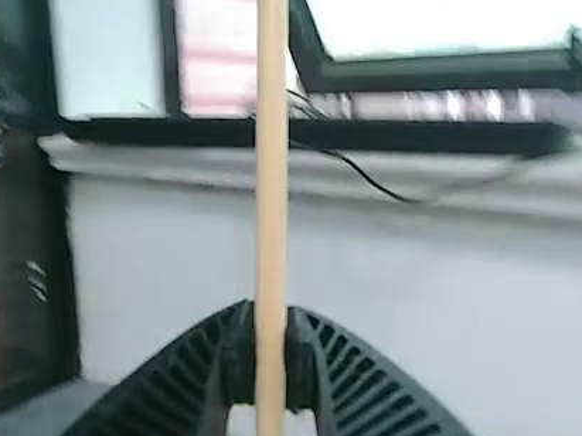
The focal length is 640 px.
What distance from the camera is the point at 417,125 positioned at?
439mm

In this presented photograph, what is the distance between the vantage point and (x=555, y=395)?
429 millimetres

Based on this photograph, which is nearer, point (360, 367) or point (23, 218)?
point (360, 367)

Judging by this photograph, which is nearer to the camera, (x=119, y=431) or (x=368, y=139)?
(x=119, y=431)

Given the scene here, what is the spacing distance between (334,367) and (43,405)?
0.649m

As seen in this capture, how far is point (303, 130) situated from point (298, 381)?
15.37 inches

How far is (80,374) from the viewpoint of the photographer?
0.761 metres

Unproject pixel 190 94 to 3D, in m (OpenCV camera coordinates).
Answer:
(-0.122, -0.150, 0.774)

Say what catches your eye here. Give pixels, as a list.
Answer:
- chopstick (269,65)

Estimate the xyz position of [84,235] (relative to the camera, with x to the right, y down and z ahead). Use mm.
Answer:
(-234, 20, 738)

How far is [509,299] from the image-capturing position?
1.434ft

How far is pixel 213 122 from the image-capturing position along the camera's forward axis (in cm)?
55.4

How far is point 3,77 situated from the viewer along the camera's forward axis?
66.0 centimetres

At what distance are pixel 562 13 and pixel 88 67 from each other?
514 mm

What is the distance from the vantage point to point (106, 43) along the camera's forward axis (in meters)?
0.717

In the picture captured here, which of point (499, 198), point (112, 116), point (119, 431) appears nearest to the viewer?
point (119, 431)

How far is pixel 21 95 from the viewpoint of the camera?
0.675 meters

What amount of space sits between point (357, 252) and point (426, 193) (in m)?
0.091
